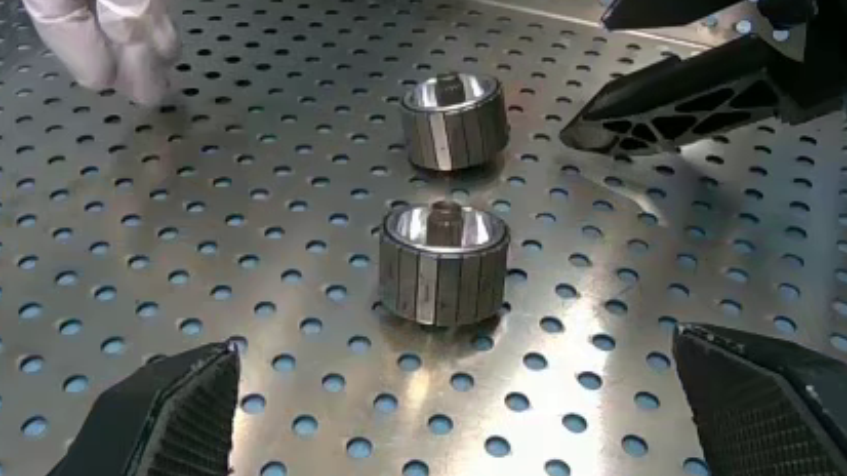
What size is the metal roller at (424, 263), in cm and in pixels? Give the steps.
Actual size ≈ 3.5 cm
Endpoints: (380, 263), (505, 263)
Size in the image = 505 - 380 = 125 px
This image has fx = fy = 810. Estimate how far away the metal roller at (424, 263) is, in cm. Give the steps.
Depth = focal length × actual size / size in the image = 810 × 3.5 / 125 = 22.7 cm
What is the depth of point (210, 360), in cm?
9.8
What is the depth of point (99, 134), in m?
0.301
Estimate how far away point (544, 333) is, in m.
0.232
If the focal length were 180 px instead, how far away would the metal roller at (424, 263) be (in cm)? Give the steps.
Depth = focal length × actual size / size in the image = 180 × 3.5 / 125 = 5.0 cm
